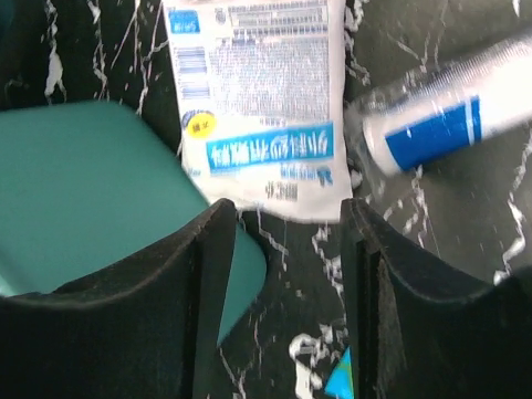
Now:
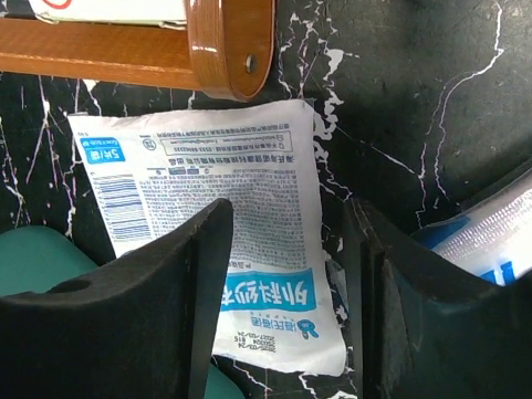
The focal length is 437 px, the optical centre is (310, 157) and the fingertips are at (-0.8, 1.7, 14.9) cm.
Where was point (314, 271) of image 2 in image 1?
[335, 123]
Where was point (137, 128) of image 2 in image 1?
[214, 3]
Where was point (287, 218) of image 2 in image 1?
[318, 77]
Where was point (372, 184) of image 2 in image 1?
[385, 66]
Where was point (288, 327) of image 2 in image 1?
[309, 175]
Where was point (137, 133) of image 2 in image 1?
[213, 6]
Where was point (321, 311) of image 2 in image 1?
[337, 159]
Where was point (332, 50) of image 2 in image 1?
out of view
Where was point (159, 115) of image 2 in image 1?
out of view
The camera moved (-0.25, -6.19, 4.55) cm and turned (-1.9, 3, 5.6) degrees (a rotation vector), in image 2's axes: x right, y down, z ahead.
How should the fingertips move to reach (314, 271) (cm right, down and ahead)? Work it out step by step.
In image 1: (335, 123)
Lens distortion: small
Corrected for the turn = (335, 123) rotated by (1.9, -3, -5.6) degrees = (308, 107)
Parallax in y = 107 - 271 = -164 px
Pixels from centre = 107 - 157 = -50 px
Depth = (focal length * move down - pixels from centre * move ahead) / parallax = (437 * (-6.19) - (-50) * 4.55) / (-164) = (-2705.03 - (-227.5)) / (-164) = -2477.53 / (-164) = 15.1 cm
Right of the camera = (x - centre x) * depth / focal length = (314 - 310) * 15.1 / 437 = 0.1 cm
Down from the camera = (y - centre y) * depth / focal length = (271 - 157) * 15.1 / 437 = 3.9 cm
Offset = (right, down, depth) - fingertips = (0.1, 3.9, 15.1) - (-0.8, 1.7, 14.9) = (0.9, 2.2, 0.2) cm
If I closed now, would that point be between the fingertips? maybe
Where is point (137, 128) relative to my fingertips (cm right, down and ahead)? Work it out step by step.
In image 1: (214, 3)
Lens distortion: small
Corrected for the turn = (214, 3) rotated by (1.9, -3, -5.6) degrees = (173, -4)
Parallax in y = -4 - 128 = -132 px
Pixels from centre = -4 - 157 = -161 px
Depth = (focal length * move down - pixels from centre * move ahead) / parallax = (437 * (-6.19) - (-161) * 4.55) / (-132) = (-2705.03 - (-732.55)) / (-132) = -1972.48 / (-132) = 14.9 cm
Right of the camera = (x - centre x) * depth / focal length = (137 - 310) * 14.9 / 437 = -5.9 cm
Down from the camera = (y - centre y) * depth / focal length = (128 - 157) * 14.9 / 437 = -1.0 cm
Offset = (right, down, depth) - fingertips = (-5.9, -1.0, 14.9) - (-0.8, 1.7, 14.9) = (-5.1, -2.7, 0.0) cm
If I closed now, would that point be between the fingertips? no
